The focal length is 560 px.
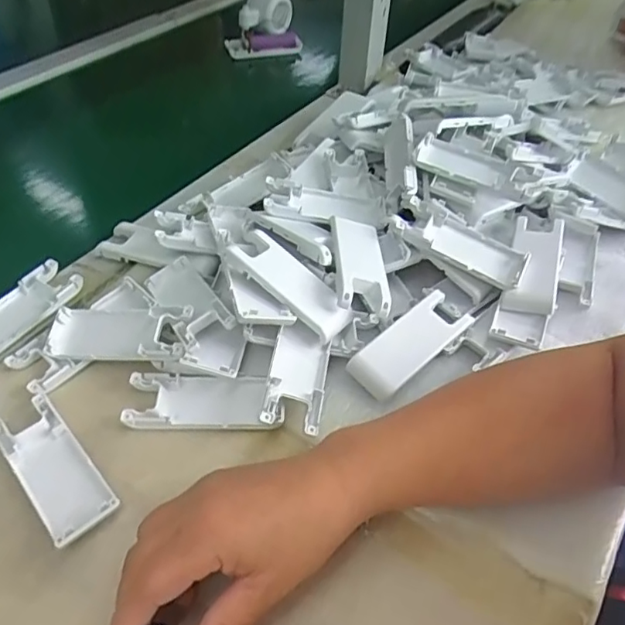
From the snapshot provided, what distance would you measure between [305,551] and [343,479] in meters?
0.040

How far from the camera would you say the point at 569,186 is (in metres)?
0.533

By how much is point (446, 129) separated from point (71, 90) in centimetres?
93.7

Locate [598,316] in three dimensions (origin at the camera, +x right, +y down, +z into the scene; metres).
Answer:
(0.229, 0.003, 0.449)

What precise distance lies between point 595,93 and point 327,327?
57.0 cm

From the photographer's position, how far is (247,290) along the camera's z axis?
39.8cm

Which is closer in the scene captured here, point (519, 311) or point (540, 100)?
point (519, 311)

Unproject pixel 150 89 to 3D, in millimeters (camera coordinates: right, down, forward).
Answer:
(-314, -432, 1087)

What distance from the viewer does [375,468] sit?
0.298 m

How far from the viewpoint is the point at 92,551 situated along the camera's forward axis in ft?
1.054

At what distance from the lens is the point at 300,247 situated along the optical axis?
0.432 m

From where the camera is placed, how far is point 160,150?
1.231 m

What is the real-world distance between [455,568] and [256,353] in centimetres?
18.5

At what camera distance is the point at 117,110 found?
1.163 m

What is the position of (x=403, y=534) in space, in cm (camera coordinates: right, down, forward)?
(5.4, 13.1, 33.2)

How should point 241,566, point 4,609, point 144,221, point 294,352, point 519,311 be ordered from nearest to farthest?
point 241,566 < point 4,609 < point 294,352 < point 519,311 < point 144,221

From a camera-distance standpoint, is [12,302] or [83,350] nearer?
[83,350]

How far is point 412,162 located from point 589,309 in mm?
188

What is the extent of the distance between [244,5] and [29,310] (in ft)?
1.852

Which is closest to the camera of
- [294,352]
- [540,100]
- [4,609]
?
[4,609]

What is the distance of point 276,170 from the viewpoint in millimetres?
508

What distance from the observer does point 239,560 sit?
0.869ft

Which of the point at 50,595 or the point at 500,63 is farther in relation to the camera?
the point at 500,63
